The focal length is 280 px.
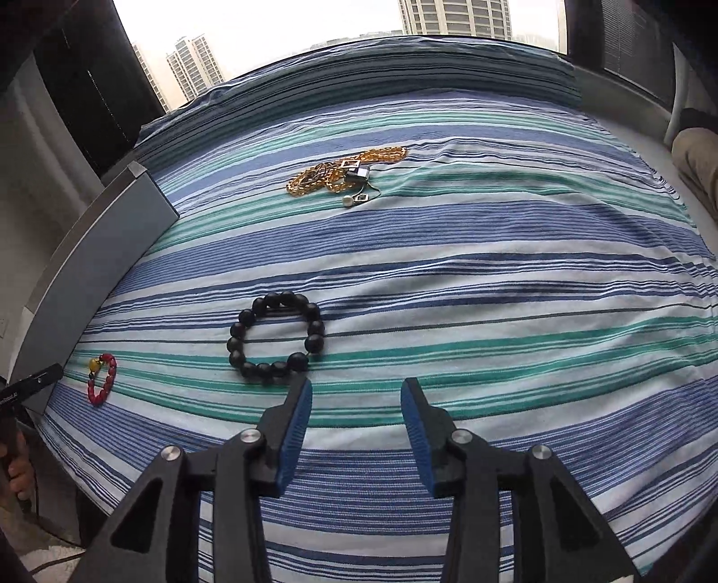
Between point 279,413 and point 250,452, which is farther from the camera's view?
point 279,413

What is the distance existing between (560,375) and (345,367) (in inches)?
5.26

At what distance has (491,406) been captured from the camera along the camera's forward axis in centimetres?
13.2

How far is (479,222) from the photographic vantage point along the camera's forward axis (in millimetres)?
204

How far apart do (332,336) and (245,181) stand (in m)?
0.28

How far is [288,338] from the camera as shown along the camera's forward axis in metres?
0.19

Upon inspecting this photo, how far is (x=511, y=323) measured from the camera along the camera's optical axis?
15.5 cm

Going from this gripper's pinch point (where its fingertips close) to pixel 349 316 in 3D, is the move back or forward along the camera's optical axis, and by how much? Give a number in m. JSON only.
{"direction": "forward", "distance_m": 0.056}

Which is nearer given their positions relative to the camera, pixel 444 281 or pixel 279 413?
pixel 279 413

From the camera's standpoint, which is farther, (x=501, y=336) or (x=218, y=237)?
(x=218, y=237)

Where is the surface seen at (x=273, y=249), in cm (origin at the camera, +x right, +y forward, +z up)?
(-7.4, 23.8, 5.4)

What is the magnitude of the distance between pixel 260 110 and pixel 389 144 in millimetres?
385

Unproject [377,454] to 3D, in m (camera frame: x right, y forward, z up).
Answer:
(0.012, 0.134, -0.079)

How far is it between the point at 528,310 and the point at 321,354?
140 mm

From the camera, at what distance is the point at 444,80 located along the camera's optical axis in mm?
393

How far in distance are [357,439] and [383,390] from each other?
0.03 m

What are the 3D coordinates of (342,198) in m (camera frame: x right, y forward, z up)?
(-0.012, 0.245, 0.104)

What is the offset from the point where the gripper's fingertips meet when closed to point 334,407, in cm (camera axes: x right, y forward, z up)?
(-1.3, 2.4, -2.1)

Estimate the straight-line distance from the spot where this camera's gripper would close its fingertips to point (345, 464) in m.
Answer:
0.05

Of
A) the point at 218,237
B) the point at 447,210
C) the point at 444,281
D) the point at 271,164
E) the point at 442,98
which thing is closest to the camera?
the point at 444,281

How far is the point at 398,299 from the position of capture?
0.18 metres

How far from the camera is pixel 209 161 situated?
0.44 meters

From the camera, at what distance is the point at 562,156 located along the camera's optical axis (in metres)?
0.24

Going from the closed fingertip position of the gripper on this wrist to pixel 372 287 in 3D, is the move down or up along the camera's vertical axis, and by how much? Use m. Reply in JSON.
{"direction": "up", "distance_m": 0.052}

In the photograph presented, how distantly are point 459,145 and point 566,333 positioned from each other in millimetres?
249

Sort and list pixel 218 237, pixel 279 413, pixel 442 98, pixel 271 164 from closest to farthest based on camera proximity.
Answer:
pixel 279 413 < pixel 218 237 < pixel 271 164 < pixel 442 98

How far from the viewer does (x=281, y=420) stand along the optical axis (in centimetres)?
8.6
